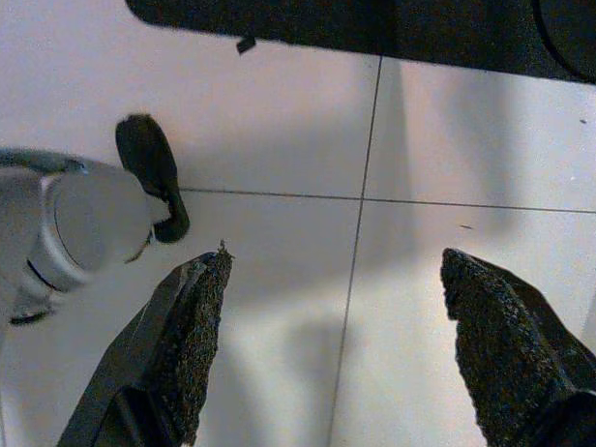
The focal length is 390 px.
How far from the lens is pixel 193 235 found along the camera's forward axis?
24.43 inches

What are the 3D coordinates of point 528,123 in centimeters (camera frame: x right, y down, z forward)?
(39.3, -17.1, 65.9)

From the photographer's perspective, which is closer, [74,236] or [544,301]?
[544,301]

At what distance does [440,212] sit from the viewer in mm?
678

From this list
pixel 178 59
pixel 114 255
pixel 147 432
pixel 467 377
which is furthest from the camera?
pixel 178 59

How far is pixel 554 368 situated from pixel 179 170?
0.583 metres

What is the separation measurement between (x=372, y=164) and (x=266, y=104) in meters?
0.197

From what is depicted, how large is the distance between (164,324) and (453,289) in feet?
0.247

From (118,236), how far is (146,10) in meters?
0.393

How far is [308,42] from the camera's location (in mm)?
569

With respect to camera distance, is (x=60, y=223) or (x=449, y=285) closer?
(x=449, y=285)

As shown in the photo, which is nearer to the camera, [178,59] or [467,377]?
[467,377]

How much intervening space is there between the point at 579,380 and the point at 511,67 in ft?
2.278

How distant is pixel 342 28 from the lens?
22.45 inches

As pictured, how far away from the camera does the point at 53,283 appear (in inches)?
9.27

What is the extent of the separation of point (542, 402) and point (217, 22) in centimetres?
59.1

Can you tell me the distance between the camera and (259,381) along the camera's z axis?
69.9 cm

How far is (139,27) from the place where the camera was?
1.753ft

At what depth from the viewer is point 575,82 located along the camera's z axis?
2.142ft

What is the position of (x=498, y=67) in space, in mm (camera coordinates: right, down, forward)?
(324, -252, 623)

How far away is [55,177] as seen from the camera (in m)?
0.239

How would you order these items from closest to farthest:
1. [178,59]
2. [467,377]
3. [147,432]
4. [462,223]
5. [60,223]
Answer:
[147,432] < [467,377] < [60,223] < [178,59] < [462,223]

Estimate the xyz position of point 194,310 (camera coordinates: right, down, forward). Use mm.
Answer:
(-21, 18, 82)
